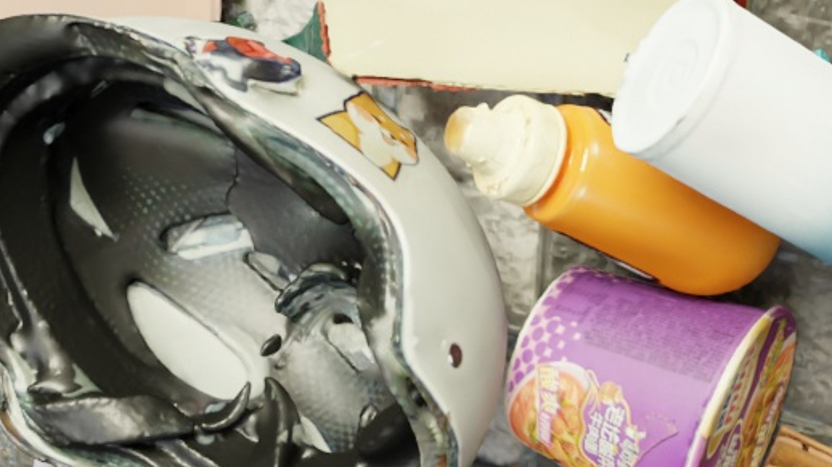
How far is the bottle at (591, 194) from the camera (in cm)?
58.4
